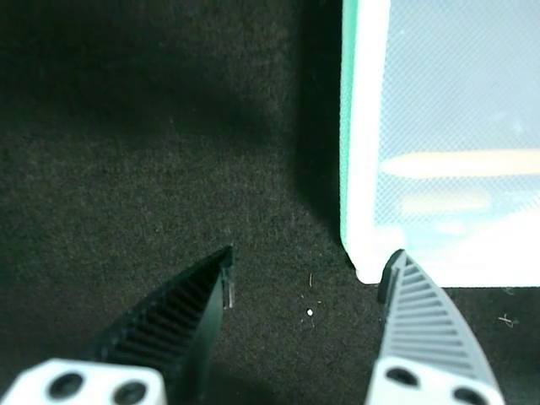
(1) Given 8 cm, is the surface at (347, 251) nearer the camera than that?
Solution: no
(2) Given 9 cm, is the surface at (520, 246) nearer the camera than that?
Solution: no
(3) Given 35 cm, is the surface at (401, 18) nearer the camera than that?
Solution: yes
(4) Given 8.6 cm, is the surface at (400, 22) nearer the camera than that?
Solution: no
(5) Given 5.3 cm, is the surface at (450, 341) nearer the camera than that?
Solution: no
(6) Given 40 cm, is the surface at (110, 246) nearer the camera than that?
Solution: yes
